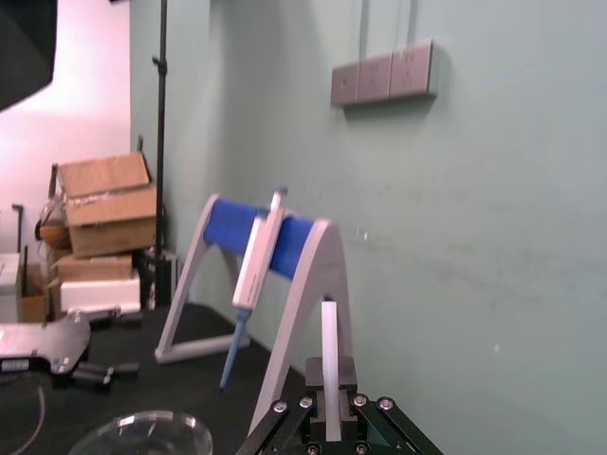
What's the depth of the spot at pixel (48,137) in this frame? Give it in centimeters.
Roughly 226.8 cm from the viewpoint.
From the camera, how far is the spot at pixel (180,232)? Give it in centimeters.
The camera is 180.1 cm from the spot at pixel (180,232).
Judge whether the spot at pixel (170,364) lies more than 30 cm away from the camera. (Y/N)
Y
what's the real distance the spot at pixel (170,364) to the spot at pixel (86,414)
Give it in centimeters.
They're about 14.5 cm apart.
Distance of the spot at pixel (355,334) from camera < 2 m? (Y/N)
Y
